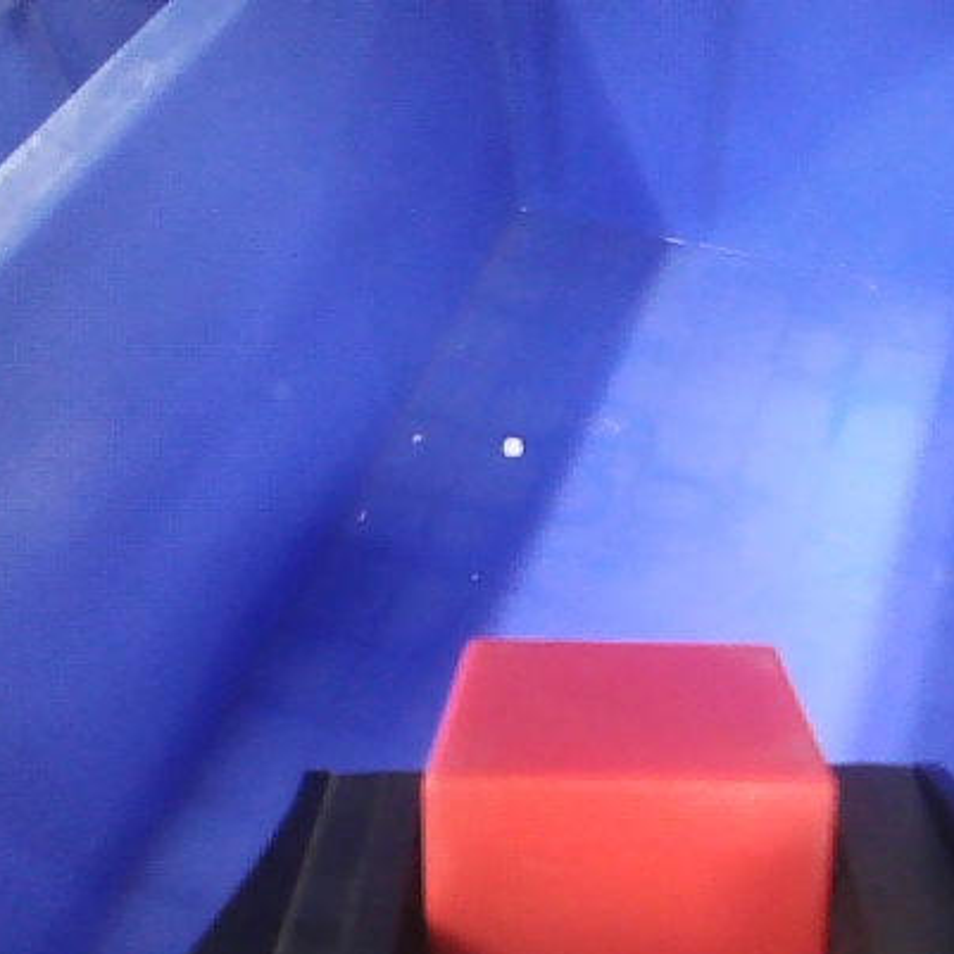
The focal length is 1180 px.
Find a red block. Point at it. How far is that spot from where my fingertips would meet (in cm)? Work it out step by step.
Where the fingertips would meet: pixel (625, 827), depth ≈ 12.0 cm
Red block: pixel (634, 798), depth ≈ 9.7 cm
Forward = object depth - fingertip depth = 9.7 - 12.0 = -2.3 cm
Right of the fingertips ≈ 0.1 cm
Down from the fingertips ≈ -0.8 cm
Total distance = sqrt(forward^2 + right^2 + down^2) = sqrt((-2.3)^2 + 0.1^2 + (-0.8)^2) = 2.4 cm
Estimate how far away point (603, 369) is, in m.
0.446
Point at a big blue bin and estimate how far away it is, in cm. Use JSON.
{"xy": [919, 346], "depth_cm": 45.3}
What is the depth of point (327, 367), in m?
0.373
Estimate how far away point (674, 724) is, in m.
0.107
